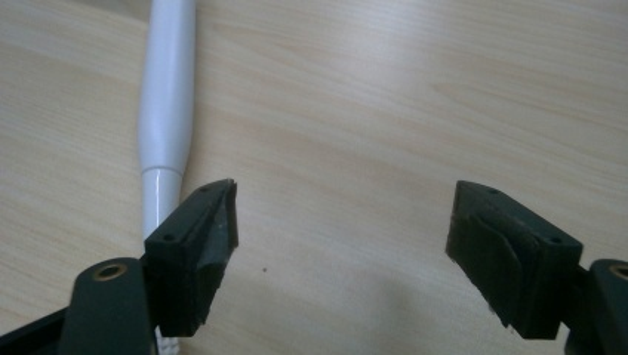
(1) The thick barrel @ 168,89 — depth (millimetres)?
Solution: 165 millimetres.
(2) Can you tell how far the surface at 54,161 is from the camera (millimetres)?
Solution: 159 millimetres.
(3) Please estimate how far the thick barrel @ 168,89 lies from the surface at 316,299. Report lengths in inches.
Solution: 5.0 inches.
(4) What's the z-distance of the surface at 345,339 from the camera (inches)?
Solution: 4.8 inches.
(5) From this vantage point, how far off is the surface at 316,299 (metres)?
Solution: 0.130 metres.
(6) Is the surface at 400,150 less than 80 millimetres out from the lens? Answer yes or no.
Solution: No.
